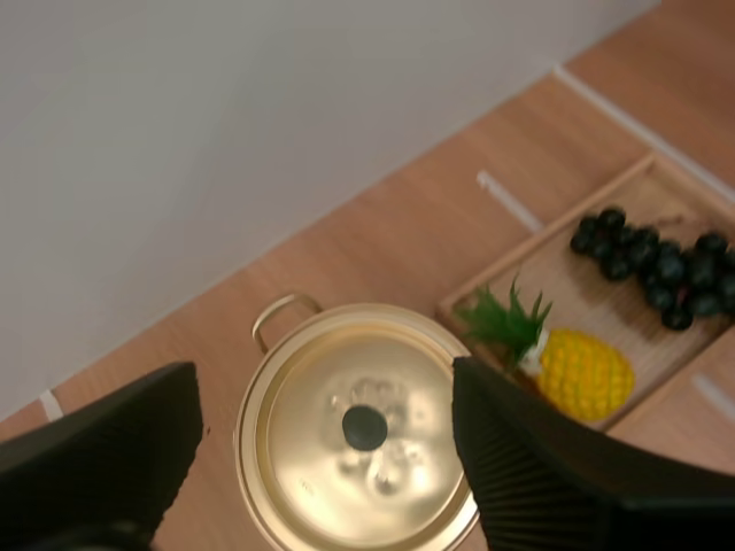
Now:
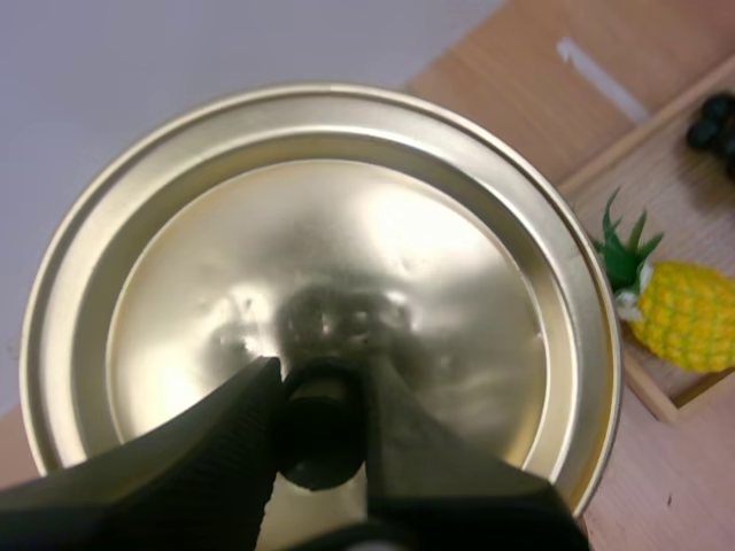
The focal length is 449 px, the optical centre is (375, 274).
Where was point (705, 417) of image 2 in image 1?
hidden
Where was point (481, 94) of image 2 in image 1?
[420, 204]
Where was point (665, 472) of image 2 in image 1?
hidden
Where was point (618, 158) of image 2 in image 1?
[522, 256]
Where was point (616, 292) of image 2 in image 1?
[522, 350]
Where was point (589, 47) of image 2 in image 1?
[500, 178]
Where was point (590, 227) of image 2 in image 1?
[504, 308]
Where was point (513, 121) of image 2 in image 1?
[444, 225]
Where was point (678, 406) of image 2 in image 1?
hidden
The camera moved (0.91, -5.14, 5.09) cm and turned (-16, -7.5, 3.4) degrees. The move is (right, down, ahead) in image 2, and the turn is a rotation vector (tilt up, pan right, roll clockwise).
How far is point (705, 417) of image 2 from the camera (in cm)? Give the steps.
Match in image 1: hidden, so can't triangulate
Depth by eye ≈ 28.5 cm
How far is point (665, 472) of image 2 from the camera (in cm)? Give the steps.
Match in image 1: hidden, so can't triangulate
Depth by eye ≈ 28.6 cm
